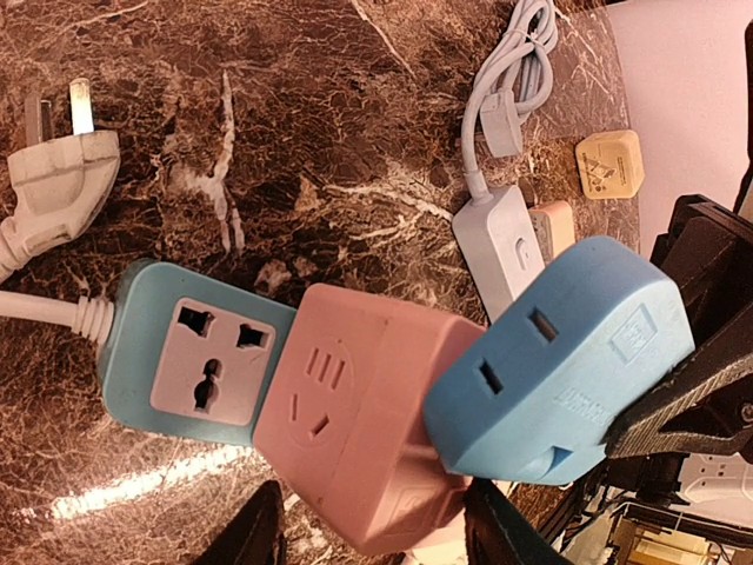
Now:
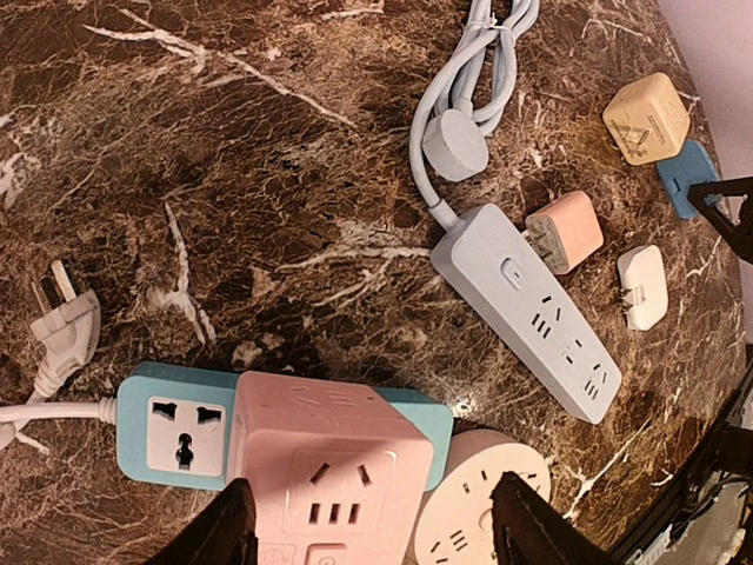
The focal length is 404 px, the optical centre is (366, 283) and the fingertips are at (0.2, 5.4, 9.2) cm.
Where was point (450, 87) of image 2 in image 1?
[499, 75]
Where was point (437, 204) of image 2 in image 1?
[476, 171]
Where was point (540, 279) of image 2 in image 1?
[538, 265]
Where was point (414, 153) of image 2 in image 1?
[469, 118]
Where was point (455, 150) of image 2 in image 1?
[512, 126]
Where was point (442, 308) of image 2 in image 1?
[452, 275]
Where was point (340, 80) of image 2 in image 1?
[409, 30]
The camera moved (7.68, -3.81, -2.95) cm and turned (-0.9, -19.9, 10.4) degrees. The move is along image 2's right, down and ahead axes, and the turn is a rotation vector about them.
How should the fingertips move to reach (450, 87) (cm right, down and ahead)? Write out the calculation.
Same point in image 1: (499, 75)
Lens distortion: noticeable, but triangulation still works here
Without the rotation = (499, 75) rotated by (0.9, 19.9, -10.4) degrees = (631, -12)
Disparity in x = 631 - 450 = 181 px
Pixels from centre = 631 - 366 = 265 px
Depth = (focal length · move right - pixels from centre · move ahead) / disparity = (404 · 7.68 - 265 · (-2.95)) / 181 = (3102.72 - (-781.75)) / 181 = 3884.47 / 181 = 21.5 cm
Right of the camera ≈ 4.9 cm
Down from the camera ≈ -11.6 cm
Offset = (right, down, depth) - fingertips = (4.9, -11.6, 21.5) - (0.2, 5.4, 9.2) = (4.7, -17.0, 12.3) cm
Between the fingers? no
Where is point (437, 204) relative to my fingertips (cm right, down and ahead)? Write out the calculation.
Same point in image 1: (476, 171)
Lens distortion: small
Without the rotation = (476, 171) rotated by (0.9, 19.9, -10.4) degrees = (621, 109)
Disparity in x = 621 - 437 = 184 px
Pixels from centre = 621 - 366 = 255 px
Depth = (focal length · move right - pixels from centre · move ahead) / disparity = (404 · 7.68 - 255 · (-2.95)) / 184 = (3102.72 - (-752.25)) / 184 = 3854.97 / 184 = 21.0 cm
Right of the camera = (x - centre x) · depth / focal length = (437 - 366) · 21.0 / 404 = 3.7 cm
Down from the camera = (y - centre y) · depth / focal length = (204 - 283) · 21.0 / 404 = -4.1 cm
Offset = (right, down, depth) - fingertips = (3.7, -4.1, 21.0) - (0.2, 5.4, 9.2) = (3.5, -9.5, 11.8) cm
Between the fingers? no
